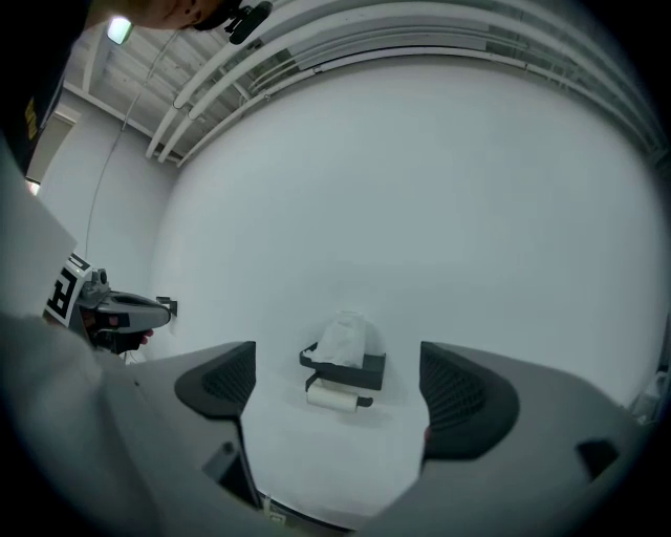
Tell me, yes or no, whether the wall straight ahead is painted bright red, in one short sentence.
No, the wall is white.
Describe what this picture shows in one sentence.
A gripper with dark ribbed finger pads faces a white wall where a black holder carries a white roll underneath and a white, crumpled-looking item on top, with pipes running along the ceiling and another gripper-like device off to the left.
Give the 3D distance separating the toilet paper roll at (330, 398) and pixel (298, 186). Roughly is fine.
0.58 meters
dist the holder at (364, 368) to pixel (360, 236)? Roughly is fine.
0.29 meters
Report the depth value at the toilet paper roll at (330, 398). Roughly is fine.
0.25 meters
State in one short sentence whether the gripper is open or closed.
The gripper is open.
